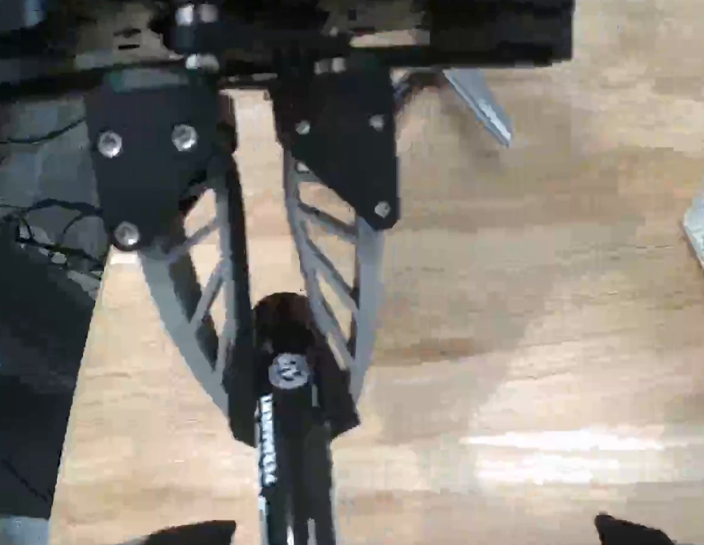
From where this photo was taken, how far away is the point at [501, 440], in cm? 21.5 centimetres
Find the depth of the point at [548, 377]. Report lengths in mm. 225 millimetres
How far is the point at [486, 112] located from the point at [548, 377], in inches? 5.0 inches
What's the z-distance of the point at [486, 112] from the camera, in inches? 10.6 inches
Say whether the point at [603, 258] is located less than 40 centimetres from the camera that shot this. Yep
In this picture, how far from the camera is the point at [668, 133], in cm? 27.8 centimetres
